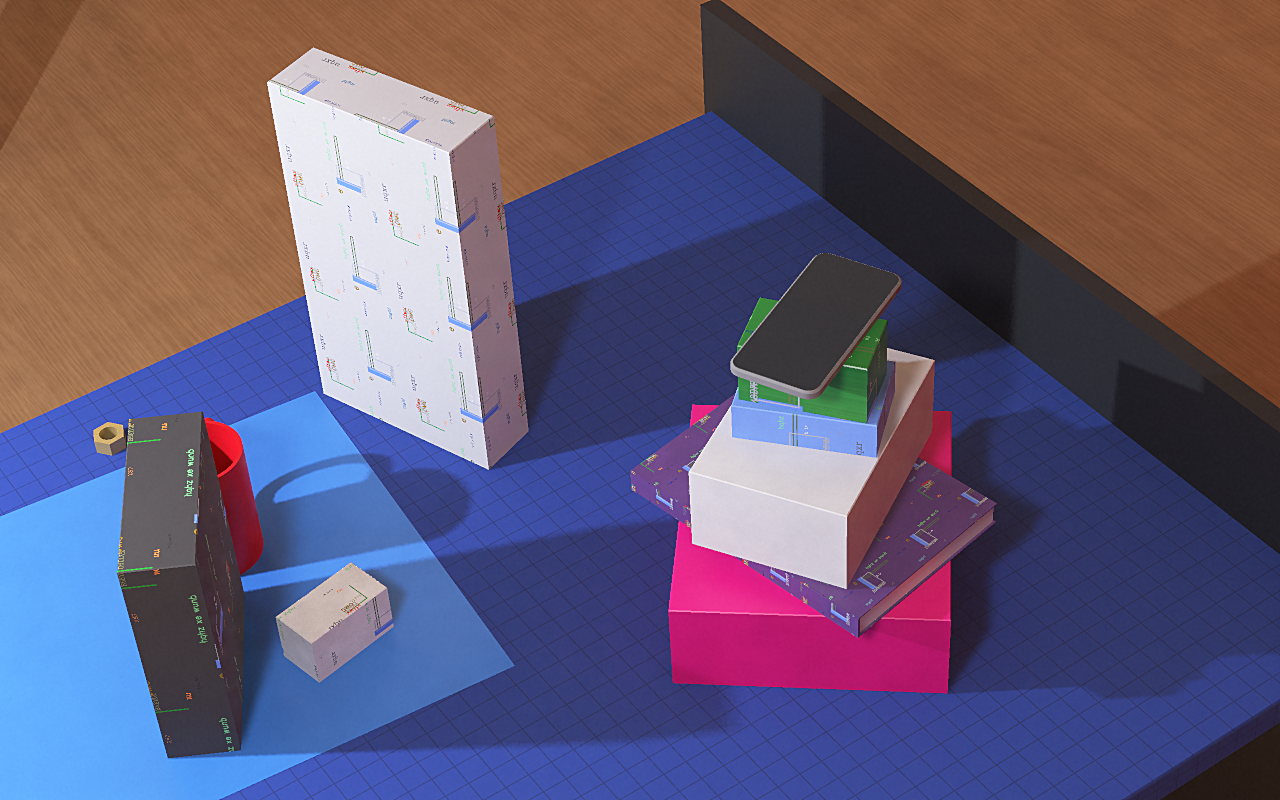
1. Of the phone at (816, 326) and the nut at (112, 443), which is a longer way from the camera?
the nut
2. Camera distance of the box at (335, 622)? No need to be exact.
~1.9 meters
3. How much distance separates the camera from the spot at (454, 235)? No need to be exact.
~2.0 meters
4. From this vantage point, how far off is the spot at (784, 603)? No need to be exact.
~1.9 meters
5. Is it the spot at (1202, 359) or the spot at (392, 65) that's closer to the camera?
the spot at (1202, 359)
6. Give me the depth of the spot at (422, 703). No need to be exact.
~1.9 meters
